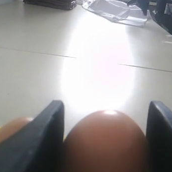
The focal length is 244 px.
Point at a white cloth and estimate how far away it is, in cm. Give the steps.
Location: (112, 9)
Opposite edges: (81, 4), (147, 17)
Size in the image = √((147 − 81)² + (17 − 4)²) = 67 px
Actual size ≈ 36.8 cm
Depth = focal length × actual size / size in the image = 244 × 36.8 / 67 = 134.0 cm
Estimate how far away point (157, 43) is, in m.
0.790
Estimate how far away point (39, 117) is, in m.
0.099
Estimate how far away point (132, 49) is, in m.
0.697
